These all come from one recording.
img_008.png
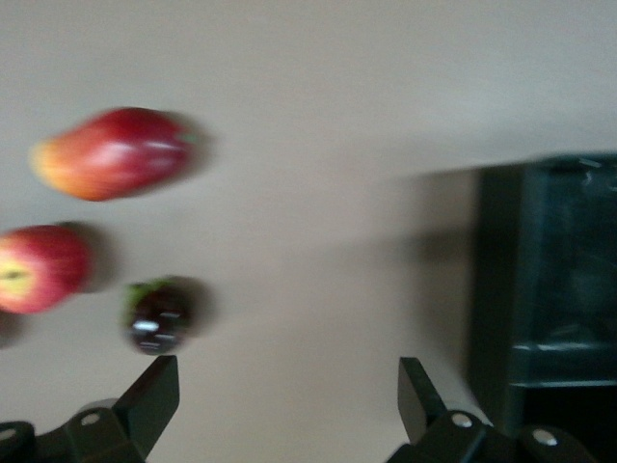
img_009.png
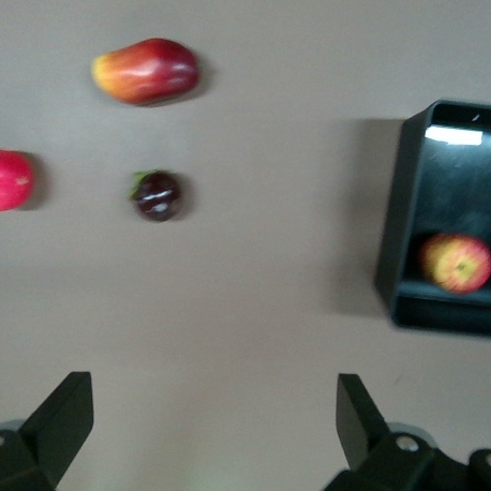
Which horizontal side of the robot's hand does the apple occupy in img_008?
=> left
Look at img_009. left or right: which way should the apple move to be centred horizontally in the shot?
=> left
